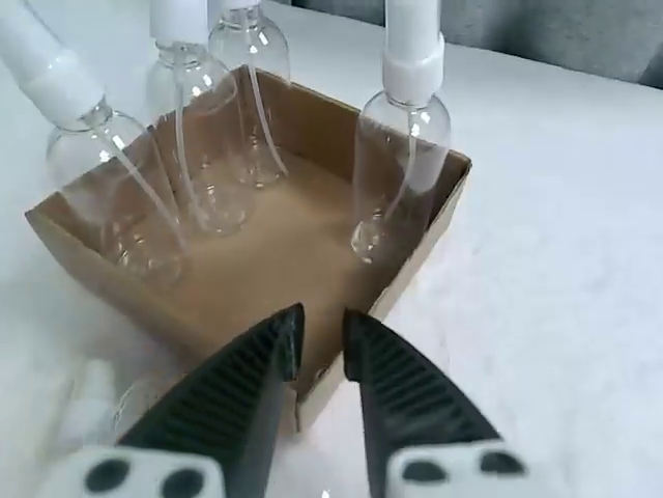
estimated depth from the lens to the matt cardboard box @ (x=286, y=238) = 28 cm
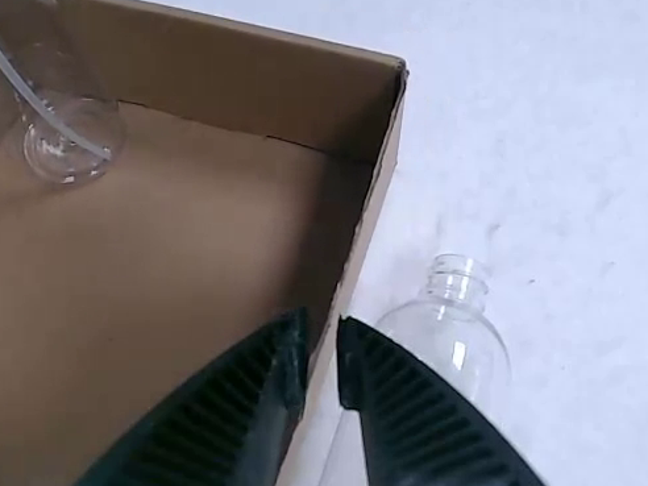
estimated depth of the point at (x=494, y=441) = 9 cm
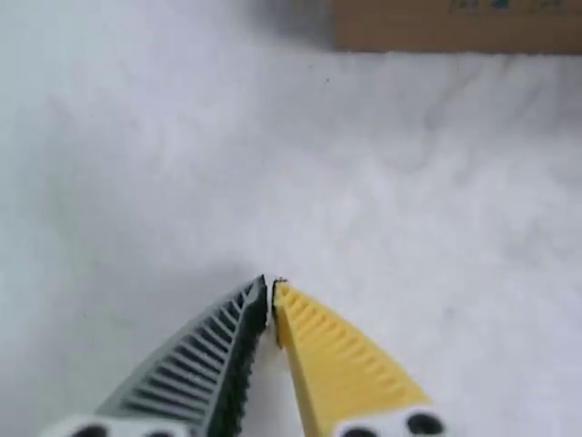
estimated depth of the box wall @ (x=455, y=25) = 13 cm
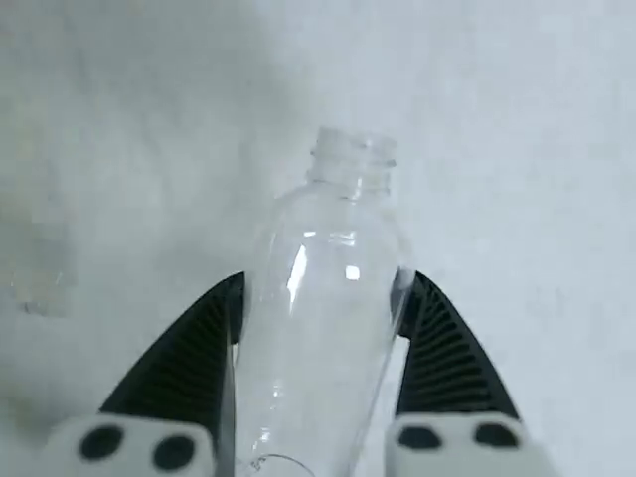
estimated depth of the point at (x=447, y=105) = 17 cm
